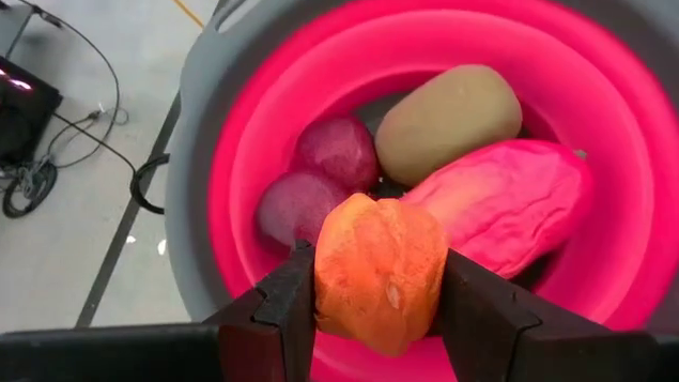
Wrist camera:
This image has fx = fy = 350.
Give the pixel coordinates of a small orange fruit. Answer: (380, 272)
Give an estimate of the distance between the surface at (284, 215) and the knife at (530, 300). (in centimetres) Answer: No knife in view, so I can't say.
Depth of the surface at (565, 137) from the viewer, in centimetres? Answer: Roughly 16 cm
So how far away from us is the red-orange oblong fruit at (505, 202) in this picture, in centimetres? Answer: Roughly 13 cm
